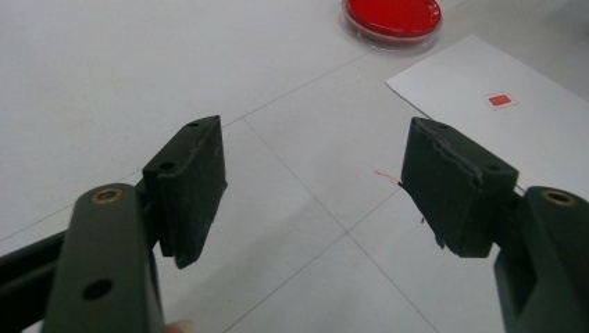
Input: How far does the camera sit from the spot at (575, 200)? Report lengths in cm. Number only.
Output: 6.8
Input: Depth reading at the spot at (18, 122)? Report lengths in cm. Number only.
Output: 16.9
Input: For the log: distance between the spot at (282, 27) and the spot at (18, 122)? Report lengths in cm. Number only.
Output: 18.3
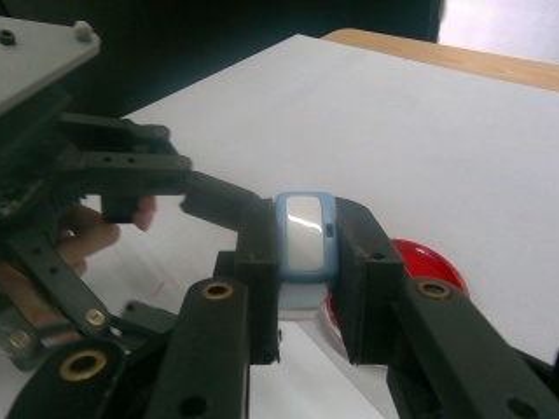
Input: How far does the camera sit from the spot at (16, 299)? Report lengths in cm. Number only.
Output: 12.9
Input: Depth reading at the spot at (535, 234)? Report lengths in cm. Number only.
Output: 24.3
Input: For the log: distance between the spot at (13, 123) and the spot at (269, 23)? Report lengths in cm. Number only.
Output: 135.5
